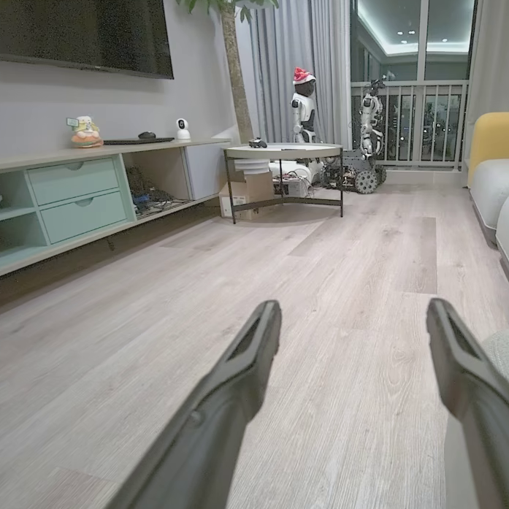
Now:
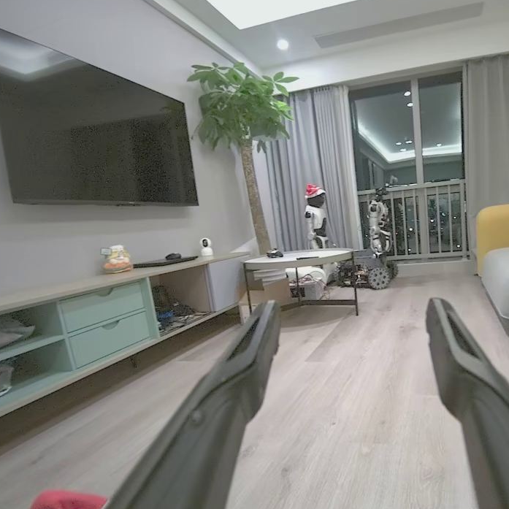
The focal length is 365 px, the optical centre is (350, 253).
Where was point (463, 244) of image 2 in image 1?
[456, 154]
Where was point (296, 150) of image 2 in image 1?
[285, 24]
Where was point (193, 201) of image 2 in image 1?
[167, 74]
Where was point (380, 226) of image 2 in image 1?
[373, 125]
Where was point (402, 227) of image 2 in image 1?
[395, 130]
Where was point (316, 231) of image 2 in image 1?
[303, 124]
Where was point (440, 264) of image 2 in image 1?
[430, 174]
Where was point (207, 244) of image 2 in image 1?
[183, 125]
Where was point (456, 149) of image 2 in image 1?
[463, 47]
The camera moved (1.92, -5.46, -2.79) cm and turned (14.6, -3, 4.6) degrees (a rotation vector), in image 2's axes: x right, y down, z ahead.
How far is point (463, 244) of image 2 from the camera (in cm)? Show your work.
Match in image 1: (456, 154)
Lens distortion: small
With the camera's turn undone = (456, 154) rotated by (-14.6, 3, -4.6) degrees = (468, 240)
Disparity in x = 468 - 463 = 5 px, too small to triangulate
Depth by eye ≈ 402.9 cm
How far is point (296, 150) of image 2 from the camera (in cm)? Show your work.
Match in image 1: (285, 24)
Lens distortion: small
With the camera's turn undone = (285, 24) rotated by (-14.6, 3, -4.6) degrees = (298, 143)
Disparity in y = 143 - 150 = -7 px, too small to triangulate
Depth by eye ≈ 403.2 cm
